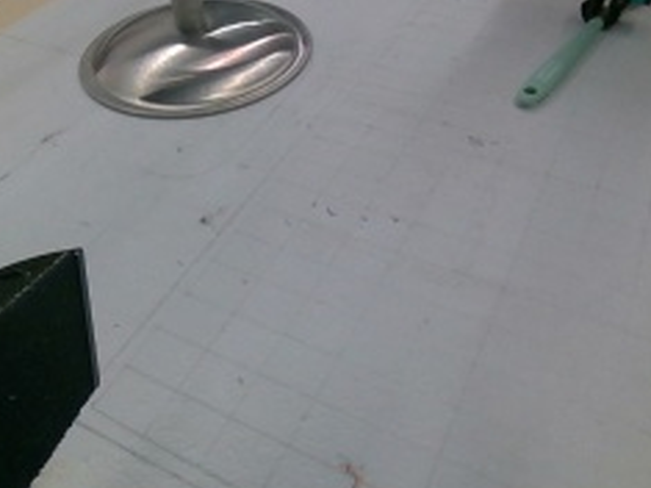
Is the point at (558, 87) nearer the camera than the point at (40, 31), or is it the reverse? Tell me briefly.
The point at (558, 87) is nearer.

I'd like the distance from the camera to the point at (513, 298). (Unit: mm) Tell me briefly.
Looks like 246 mm.

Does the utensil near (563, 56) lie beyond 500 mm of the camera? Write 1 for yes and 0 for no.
0

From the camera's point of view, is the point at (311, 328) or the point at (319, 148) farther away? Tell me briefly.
The point at (319, 148) is the farther one.

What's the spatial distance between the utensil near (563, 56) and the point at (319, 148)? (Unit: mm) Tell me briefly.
Looks like 166 mm.

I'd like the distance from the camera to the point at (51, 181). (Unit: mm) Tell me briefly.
Approximately 306 mm.

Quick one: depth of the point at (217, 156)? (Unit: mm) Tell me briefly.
I'd estimate 316 mm.

